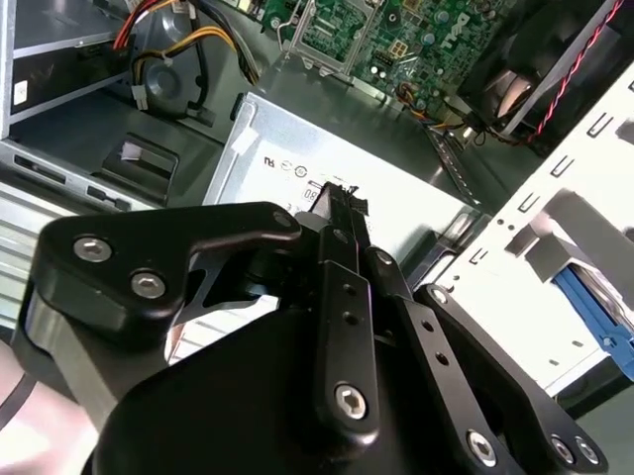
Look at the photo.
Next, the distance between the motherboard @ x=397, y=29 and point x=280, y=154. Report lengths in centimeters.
16.3cm
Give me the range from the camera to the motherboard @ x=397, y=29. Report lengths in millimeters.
290mm
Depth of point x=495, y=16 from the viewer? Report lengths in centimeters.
28.3cm
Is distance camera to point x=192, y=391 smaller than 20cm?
yes
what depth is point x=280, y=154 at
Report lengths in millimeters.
202mm
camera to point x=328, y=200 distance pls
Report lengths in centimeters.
15.0cm
